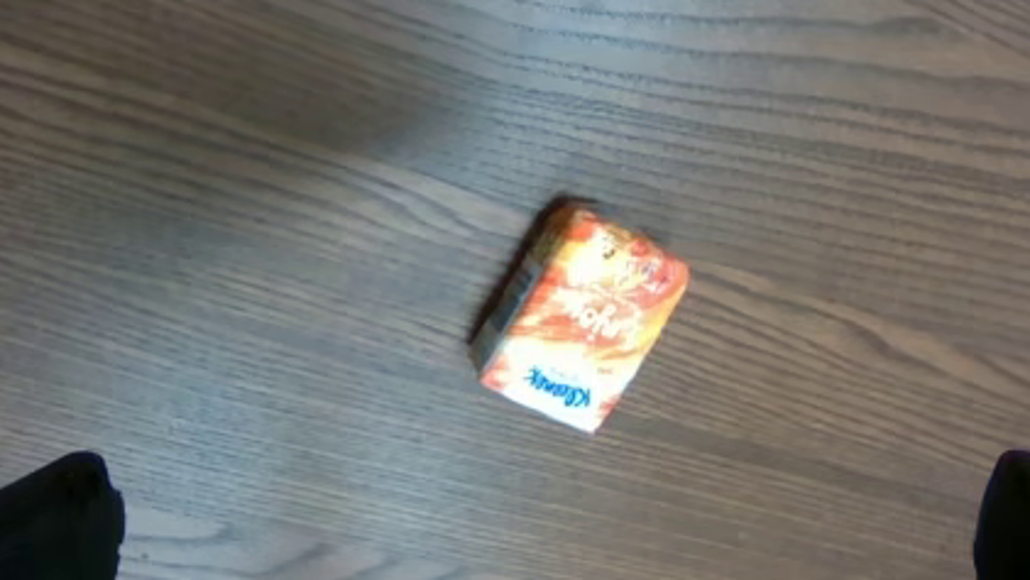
Q: Can you estimate how wide the orange packet at (593,290) actually is? I need it in millimeters. Tell me briefly.
A: The orange packet at (593,290) measures 57 mm across.
